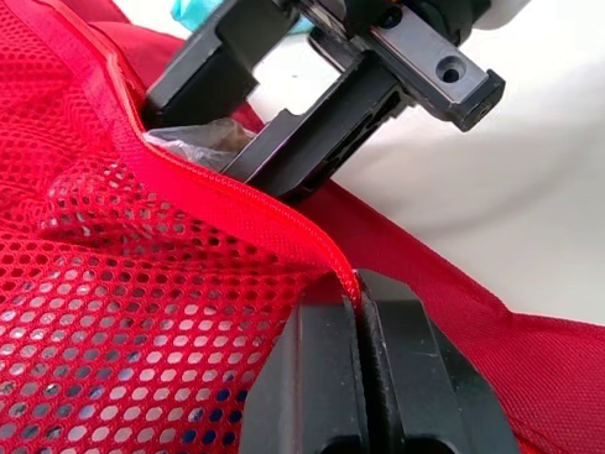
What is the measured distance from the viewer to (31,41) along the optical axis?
0.17 meters

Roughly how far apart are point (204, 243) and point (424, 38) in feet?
0.23

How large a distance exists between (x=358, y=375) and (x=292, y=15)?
0.383ft

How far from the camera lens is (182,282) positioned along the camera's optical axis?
0.380 ft

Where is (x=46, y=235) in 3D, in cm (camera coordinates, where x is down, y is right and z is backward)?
(0.2, -6.8, -12.7)

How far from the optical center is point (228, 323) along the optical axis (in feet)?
0.36

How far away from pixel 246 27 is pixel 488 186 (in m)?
0.10

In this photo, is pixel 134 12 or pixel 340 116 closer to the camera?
pixel 340 116

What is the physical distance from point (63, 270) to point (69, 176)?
30 millimetres

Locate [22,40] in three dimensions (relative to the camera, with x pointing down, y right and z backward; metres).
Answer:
(-0.068, -0.102, -0.175)

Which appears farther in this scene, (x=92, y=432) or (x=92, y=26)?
(x=92, y=26)

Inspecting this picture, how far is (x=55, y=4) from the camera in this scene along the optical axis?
181 millimetres

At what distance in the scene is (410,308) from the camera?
7.3 cm

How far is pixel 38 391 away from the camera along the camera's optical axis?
0.321 ft

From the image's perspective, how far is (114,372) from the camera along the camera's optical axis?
0.335 ft

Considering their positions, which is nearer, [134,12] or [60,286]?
[60,286]

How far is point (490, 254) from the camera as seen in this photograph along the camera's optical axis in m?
0.15
